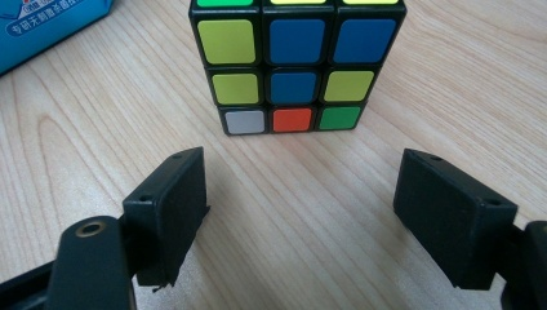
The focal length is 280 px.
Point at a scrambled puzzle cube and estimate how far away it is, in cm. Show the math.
Position in the image: (293, 53)
Edges: (204, 67), (381, 67)
Span in the image = 381 - 204 = 177 px
True span ~ 5.4 cm
Depth = focal length * true span / span in the image = 280 * 5.4 / 177 = 8.5 cm
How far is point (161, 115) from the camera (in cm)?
12.4
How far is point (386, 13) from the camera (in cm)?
7.1
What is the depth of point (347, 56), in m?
0.082
